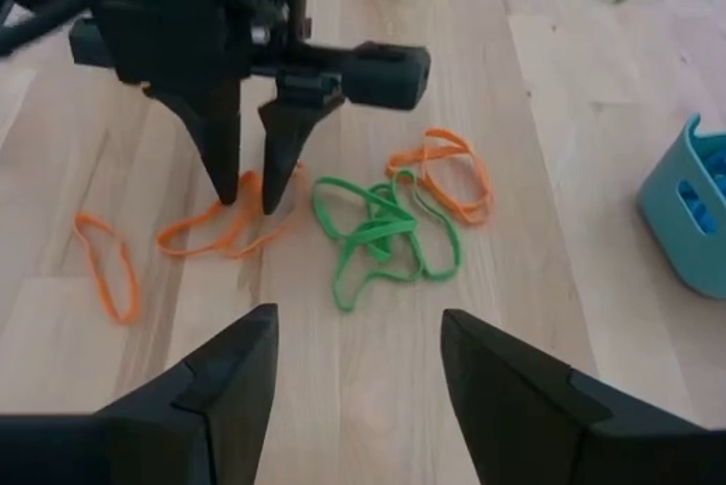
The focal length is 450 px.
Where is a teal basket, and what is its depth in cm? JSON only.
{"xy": [718, 257], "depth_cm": 23.6}
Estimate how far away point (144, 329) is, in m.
0.251
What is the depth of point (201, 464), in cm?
5.6
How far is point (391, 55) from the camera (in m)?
0.202
